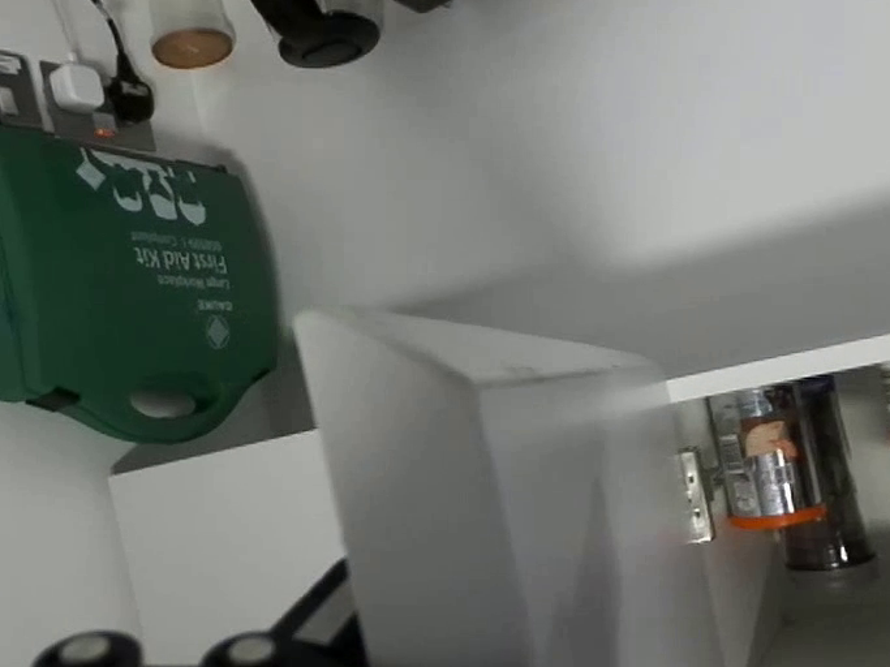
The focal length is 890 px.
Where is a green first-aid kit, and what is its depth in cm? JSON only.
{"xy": [117, 283], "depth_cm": 90.0}
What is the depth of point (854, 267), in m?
0.841
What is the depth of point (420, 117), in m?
1.040
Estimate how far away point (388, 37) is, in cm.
104.8
